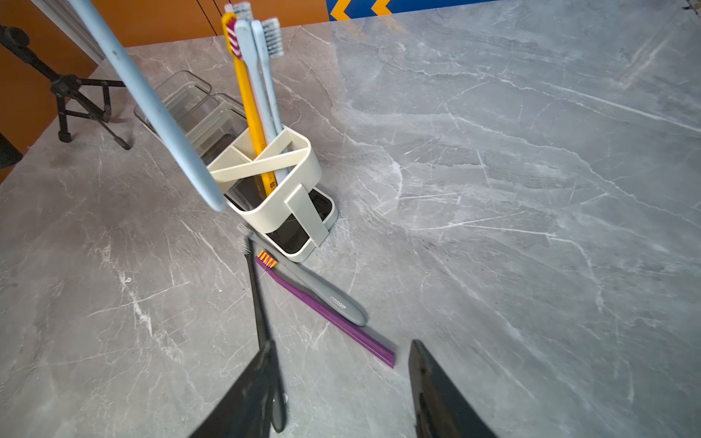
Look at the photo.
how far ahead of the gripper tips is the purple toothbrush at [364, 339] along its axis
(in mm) 91
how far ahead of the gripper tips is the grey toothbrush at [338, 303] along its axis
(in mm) 123
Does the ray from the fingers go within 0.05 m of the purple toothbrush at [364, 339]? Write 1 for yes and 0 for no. 0
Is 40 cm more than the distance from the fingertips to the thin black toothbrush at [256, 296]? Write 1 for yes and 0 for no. 1
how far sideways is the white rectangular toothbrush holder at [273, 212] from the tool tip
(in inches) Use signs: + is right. -2.3
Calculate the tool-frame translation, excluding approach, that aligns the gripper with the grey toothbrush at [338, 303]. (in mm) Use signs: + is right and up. -6, -100
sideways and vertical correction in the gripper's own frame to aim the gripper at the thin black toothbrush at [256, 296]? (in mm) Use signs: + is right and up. -97, -107
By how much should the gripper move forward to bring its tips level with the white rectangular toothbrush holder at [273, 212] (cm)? 11.6
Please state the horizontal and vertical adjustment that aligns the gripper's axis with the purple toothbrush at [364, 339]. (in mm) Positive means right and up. 19, -109
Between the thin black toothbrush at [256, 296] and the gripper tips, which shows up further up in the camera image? the thin black toothbrush at [256, 296]
